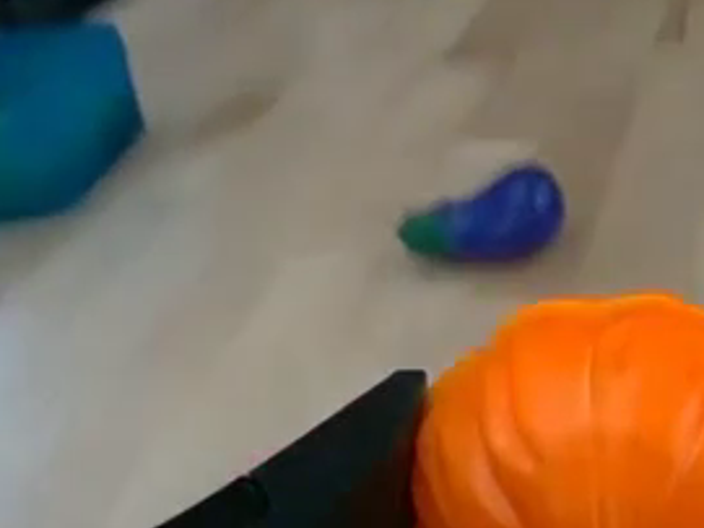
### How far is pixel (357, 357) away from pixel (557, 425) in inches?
10.7 in

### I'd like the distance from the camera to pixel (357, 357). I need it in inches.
13.7 in

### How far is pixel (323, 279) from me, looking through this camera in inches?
15.5 in

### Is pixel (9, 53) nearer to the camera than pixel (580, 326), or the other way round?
pixel (580, 326)

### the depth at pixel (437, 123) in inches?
19.1 in

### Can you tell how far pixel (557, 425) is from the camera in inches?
3.1 in

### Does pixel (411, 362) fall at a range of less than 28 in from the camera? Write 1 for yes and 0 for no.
1

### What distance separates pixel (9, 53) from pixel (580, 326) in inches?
22.7 in

